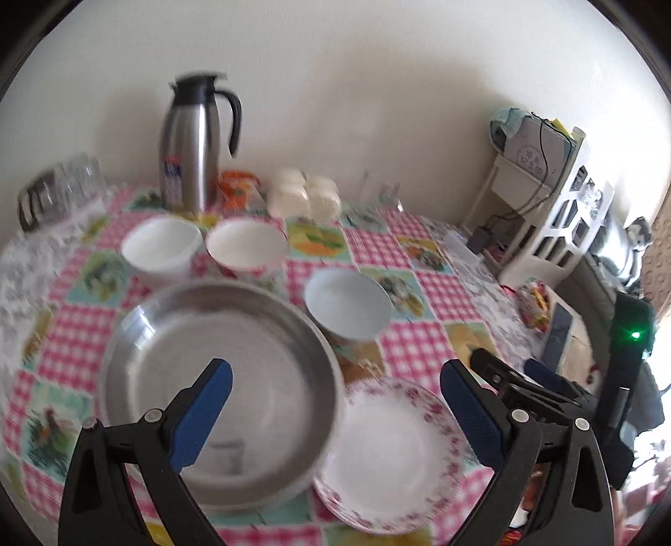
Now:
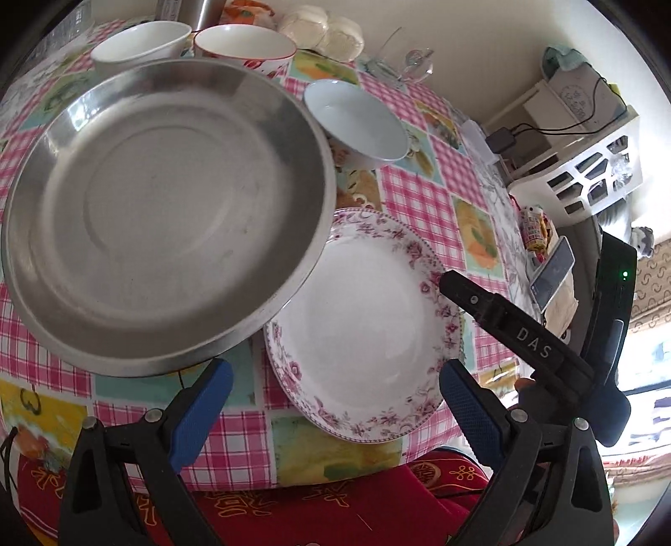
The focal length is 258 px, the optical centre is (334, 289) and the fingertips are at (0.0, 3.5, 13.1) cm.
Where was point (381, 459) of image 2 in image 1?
[414, 544]
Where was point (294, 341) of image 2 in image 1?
[333, 478]
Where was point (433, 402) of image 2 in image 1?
[448, 498]
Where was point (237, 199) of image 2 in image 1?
[278, 398]
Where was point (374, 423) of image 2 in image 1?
[400, 520]
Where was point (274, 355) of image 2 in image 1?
[320, 490]
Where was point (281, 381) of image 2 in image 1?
[327, 505]
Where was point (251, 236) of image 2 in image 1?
[292, 422]
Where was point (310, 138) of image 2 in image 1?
[318, 347]
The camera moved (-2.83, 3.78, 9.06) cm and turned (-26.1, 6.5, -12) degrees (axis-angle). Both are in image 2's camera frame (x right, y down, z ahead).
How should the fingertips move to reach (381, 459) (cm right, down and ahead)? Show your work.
Match in image 1: (414, 544)
Lens distortion: too large to triangulate
Depth by eye ~ 18.2 cm
Right of the camera ~ 4.0 cm
Down from the camera ~ 14.5 cm
From the fingertips = (right, down, depth) - fingertips = (4.0, 14.5, 18.2) - (0.0, 3.5, 13.1) = (4.0, 11.0, 5.1) cm
Between the fingers? no
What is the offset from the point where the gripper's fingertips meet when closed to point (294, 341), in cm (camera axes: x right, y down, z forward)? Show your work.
Match in image 1: (333, 478)
Lens distortion: too large to triangulate
Depth by eye ~ 16.9 cm
Right of the camera = (x - centre x) * depth / focal length = (294 - 334) * 16.9 / 258 = -2.6 cm
Down from the camera = (y - centre y) * depth / focal length = (341 - 289) * 16.9 / 258 = 3.4 cm
From the fingertips = (right, down, depth) - fingertips = (-2.6, 3.4, 16.9) - (0.0, 3.5, 13.1) = (-2.6, -0.1, 3.8) cm
Between the fingers? no
